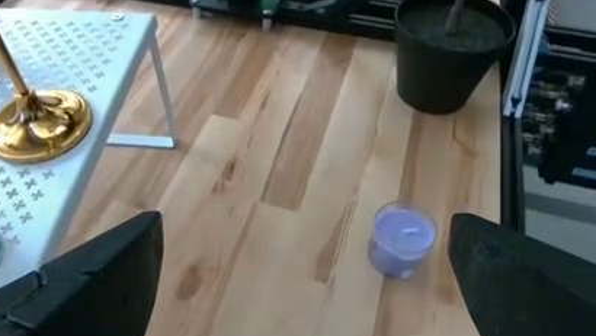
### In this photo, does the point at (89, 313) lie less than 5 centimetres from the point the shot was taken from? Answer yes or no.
no

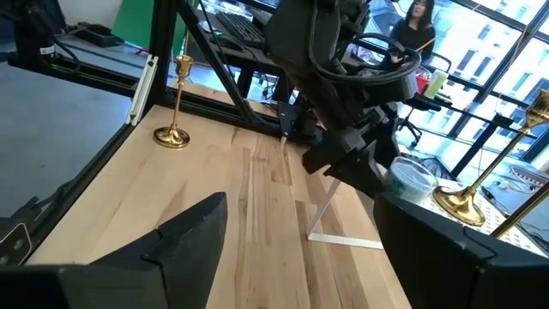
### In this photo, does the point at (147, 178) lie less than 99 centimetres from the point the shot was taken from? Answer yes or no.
yes

